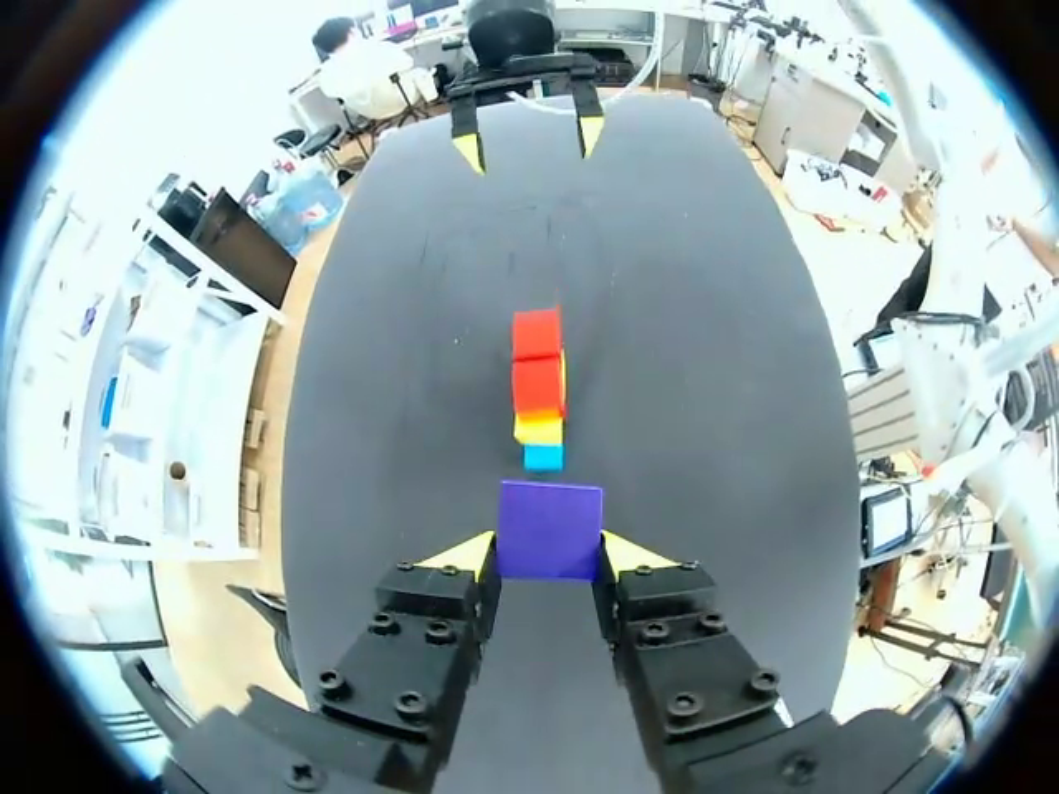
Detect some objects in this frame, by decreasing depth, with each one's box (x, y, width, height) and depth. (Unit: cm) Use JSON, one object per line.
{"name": "clear plastic container", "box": [248, 194, 61, 62], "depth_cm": 137.5}
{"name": "clear plastic container", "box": [278, 162, 65, 68], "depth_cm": 128.9}
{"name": "blue block", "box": [525, 445, 39, 26], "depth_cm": 28.5}
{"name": "yellow block", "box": [513, 415, 50, 30], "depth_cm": 23.2}
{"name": "red block", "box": [513, 308, 50, 53], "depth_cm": 21.9}
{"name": "red block", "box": [513, 356, 51, 61], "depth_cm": 20.9}

